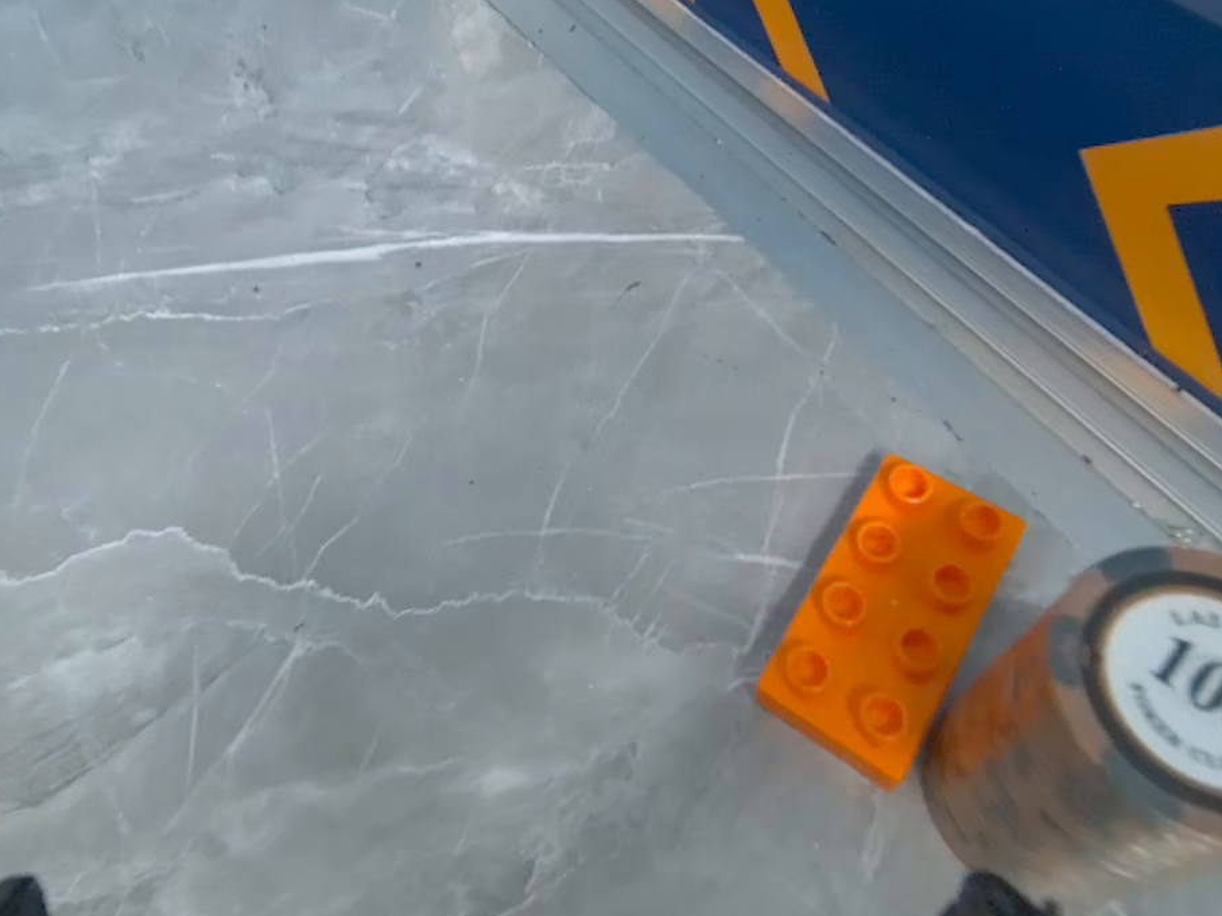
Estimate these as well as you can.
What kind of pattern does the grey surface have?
Marble-like with white veins
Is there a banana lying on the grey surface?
No
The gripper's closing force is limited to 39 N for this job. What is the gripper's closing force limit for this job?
The closing force is limited to 39 N.
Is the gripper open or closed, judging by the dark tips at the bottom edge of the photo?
Open
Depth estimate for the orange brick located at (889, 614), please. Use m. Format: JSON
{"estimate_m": 0.198}
